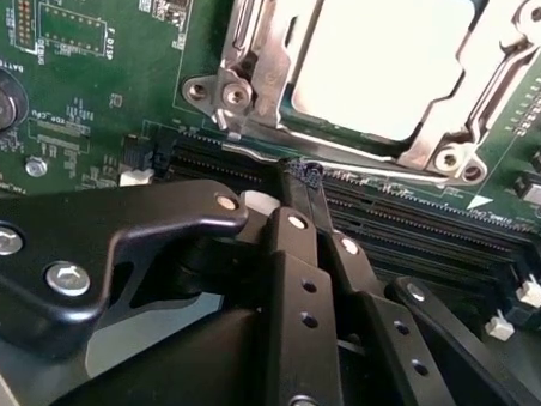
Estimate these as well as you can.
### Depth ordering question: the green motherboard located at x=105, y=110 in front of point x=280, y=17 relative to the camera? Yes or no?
no

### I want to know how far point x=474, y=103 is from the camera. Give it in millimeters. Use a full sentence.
Looking through the camera, point x=474, y=103 is about 140 mm away.

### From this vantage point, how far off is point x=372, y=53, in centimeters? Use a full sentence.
Point x=372, y=53 is at a depth of 13.1 cm.

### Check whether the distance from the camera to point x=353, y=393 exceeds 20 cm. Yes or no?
no

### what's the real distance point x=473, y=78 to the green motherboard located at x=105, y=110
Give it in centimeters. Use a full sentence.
The distance separating point x=473, y=78 and the green motherboard located at x=105, y=110 is roughly 11.4 cm.

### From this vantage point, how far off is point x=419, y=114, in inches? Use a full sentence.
The estimated depth of point x=419, y=114 from the camera is 5.6 in.

